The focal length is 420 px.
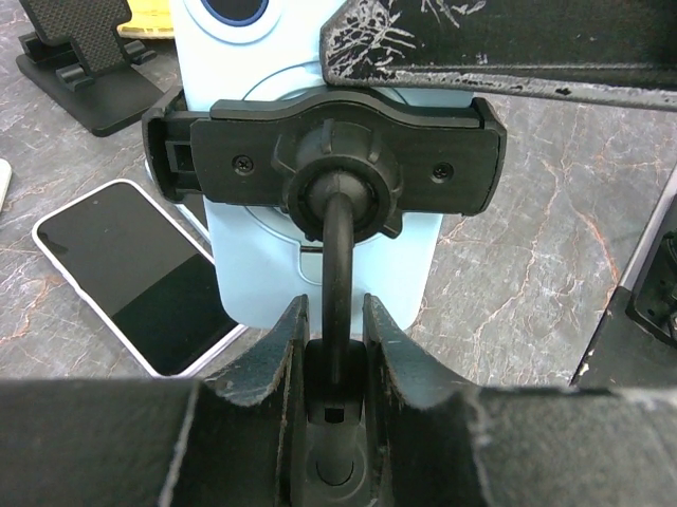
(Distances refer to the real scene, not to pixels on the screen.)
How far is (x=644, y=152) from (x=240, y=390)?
1.836 feet

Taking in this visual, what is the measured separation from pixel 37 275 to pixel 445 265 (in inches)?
11.36

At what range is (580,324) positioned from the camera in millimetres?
330

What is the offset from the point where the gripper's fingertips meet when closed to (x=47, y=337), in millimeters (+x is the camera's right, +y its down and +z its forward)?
(-178, 31, 99)

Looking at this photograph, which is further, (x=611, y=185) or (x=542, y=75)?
(x=611, y=185)

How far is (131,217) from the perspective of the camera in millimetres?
288

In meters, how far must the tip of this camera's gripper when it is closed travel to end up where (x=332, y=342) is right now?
0.049

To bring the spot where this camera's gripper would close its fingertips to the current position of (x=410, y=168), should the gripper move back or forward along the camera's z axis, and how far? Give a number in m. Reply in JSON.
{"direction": "back", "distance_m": 0.046}

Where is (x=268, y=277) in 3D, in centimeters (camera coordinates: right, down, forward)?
(-2.6, 0.8, 14.3)

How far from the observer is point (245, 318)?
15.7cm

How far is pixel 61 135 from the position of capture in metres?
0.327

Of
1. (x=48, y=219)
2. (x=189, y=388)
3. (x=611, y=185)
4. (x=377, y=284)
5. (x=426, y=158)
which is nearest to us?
(x=189, y=388)

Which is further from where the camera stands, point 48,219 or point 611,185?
point 611,185

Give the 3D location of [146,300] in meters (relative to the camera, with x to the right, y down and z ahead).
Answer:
(-0.125, 0.029, 0.261)

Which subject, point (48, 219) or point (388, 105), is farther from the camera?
point (48, 219)

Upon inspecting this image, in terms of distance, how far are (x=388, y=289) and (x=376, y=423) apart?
2.58 inches

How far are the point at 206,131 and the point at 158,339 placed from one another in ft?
0.623

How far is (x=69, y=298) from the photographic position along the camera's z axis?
263mm

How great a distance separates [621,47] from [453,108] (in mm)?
36

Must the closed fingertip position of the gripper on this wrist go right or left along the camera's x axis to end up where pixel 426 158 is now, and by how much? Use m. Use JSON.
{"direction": "right", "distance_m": 0.022}

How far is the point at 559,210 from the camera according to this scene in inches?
15.46

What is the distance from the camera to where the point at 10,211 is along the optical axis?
28.5 cm

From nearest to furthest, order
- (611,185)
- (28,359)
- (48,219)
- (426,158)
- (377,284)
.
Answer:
(426,158) < (377,284) < (28,359) < (48,219) < (611,185)

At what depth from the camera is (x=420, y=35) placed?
0.086 metres

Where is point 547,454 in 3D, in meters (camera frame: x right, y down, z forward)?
(0.015, 0.015, 0.031)

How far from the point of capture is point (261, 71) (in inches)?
3.92

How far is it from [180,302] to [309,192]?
0.652ft
